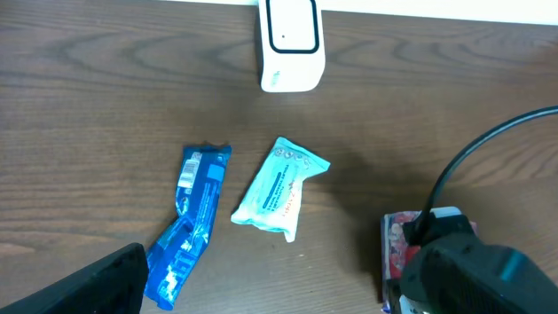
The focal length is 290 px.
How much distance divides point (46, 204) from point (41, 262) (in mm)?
63

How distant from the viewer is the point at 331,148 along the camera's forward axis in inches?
16.81

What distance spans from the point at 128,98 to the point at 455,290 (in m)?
0.41

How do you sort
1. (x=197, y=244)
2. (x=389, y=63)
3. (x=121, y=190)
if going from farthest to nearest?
(x=389, y=63) → (x=121, y=190) → (x=197, y=244)

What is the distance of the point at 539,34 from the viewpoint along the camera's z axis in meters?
0.65

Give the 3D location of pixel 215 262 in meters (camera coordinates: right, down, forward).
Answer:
(-0.076, 0.125, 0.342)

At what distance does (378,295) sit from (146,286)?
0.924ft

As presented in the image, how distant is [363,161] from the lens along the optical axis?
0.43 meters

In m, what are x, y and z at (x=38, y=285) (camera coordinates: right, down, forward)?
(-0.249, 0.133, 0.298)

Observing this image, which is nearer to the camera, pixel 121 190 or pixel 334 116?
pixel 121 190

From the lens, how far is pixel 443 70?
21.09 inches

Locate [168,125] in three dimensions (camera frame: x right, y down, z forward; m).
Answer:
(-0.147, -0.042, 0.384)

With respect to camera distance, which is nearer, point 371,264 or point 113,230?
point 113,230

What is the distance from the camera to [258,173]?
1.192 ft

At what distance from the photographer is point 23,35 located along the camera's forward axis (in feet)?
1.25

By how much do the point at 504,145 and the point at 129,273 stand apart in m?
0.62

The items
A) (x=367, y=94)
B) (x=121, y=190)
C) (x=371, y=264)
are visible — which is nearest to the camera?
(x=121, y=190)

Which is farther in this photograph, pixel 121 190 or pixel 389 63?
pixel 389 63

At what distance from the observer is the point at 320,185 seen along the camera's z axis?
0.40 m

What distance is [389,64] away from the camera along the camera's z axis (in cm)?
51.0

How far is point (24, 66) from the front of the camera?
368mm

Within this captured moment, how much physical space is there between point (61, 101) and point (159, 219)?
0.20m

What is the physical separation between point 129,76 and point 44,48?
0.11 metres
